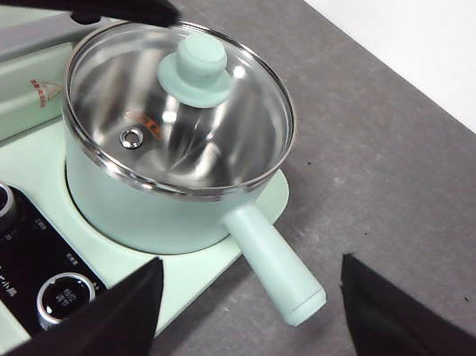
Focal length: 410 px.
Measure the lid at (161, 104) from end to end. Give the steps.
True span ≈ 15.3 cm
Opposite edges: (66, 89), (292, 126)
Span in the image = √((292 - 66)² + (126 - 89)²) = 229 px
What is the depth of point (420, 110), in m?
0.640
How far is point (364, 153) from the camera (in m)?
0.537
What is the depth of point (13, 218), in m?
0.275
